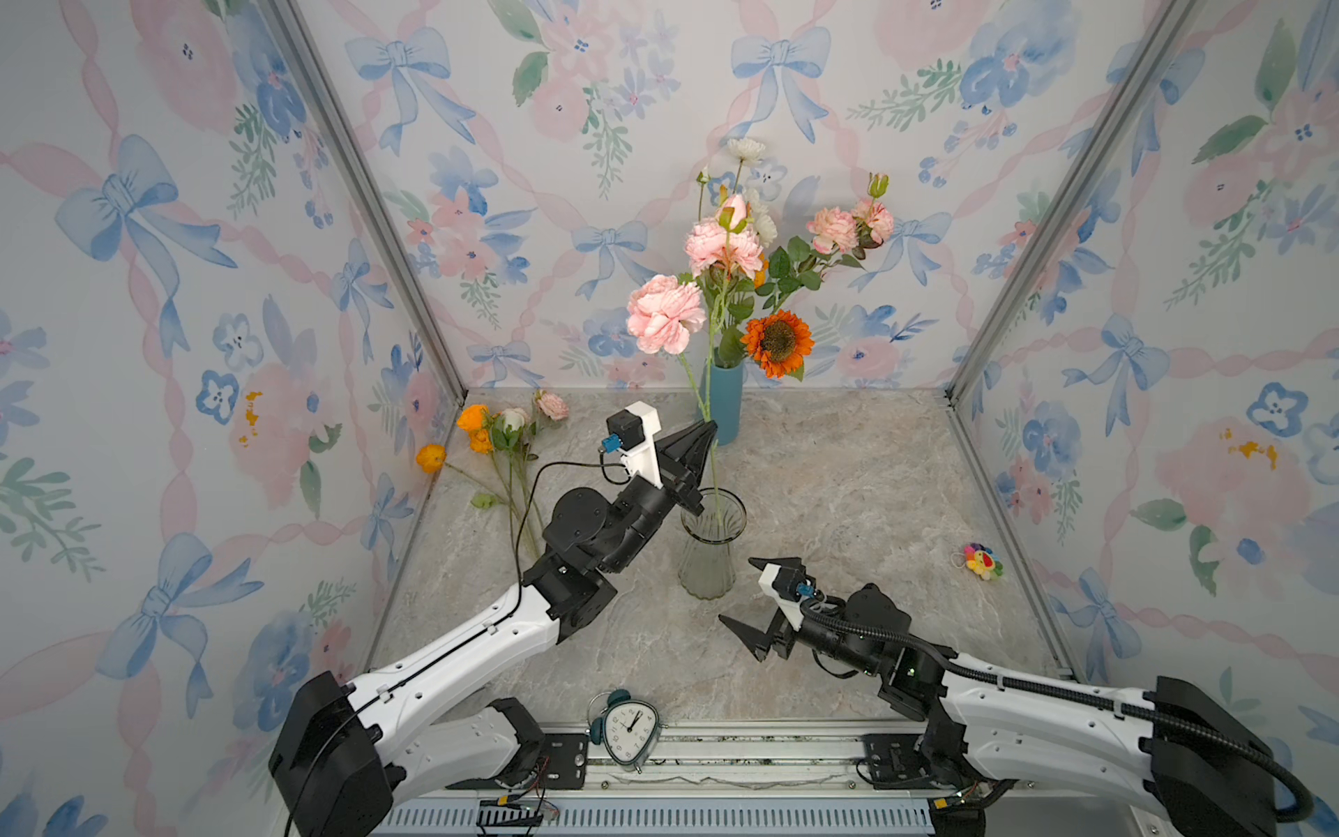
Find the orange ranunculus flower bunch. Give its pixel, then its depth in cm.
(473, 419), 111.6 cm
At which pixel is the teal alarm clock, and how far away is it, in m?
(628, 727), 0.753 m
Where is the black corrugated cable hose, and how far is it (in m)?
(927, 648), 0.625 m
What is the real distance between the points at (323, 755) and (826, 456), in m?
0.961
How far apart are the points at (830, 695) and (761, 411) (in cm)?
61.2
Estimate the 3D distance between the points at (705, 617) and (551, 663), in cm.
26.4
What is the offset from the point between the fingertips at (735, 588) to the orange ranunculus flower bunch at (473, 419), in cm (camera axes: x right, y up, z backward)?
-52.1, 26.0, -37.2
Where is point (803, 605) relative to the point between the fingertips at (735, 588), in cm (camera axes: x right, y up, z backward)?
8.1, -0.4, 6.4
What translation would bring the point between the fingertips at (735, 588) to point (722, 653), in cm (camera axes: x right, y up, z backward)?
-0.9, -14.0, -11.6
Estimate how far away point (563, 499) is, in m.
0.515
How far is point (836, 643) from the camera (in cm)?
65.7
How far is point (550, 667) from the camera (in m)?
0.846
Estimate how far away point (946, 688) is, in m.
0.576
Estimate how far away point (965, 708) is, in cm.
56.2
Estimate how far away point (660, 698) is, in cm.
81.6
